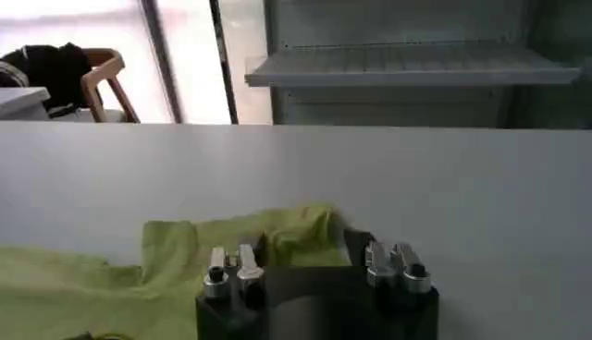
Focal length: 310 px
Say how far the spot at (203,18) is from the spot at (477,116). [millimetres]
Estimated: 1326mm.
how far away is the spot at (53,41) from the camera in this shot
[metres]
Its depth is about 1.758m.
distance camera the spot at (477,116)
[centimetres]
121.6cm or so.
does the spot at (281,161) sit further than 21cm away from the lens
yes
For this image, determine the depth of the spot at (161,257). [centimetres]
Around 22.4cm.
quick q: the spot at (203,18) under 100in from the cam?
yes
